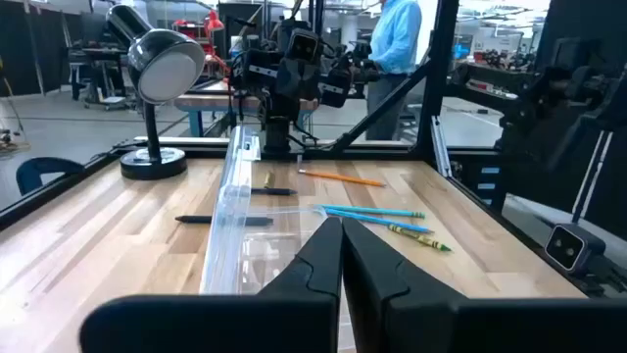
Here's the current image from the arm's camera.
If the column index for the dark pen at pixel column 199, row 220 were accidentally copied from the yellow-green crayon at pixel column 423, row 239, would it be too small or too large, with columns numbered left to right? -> too large
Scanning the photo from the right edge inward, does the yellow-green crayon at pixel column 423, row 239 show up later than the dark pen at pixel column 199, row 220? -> no
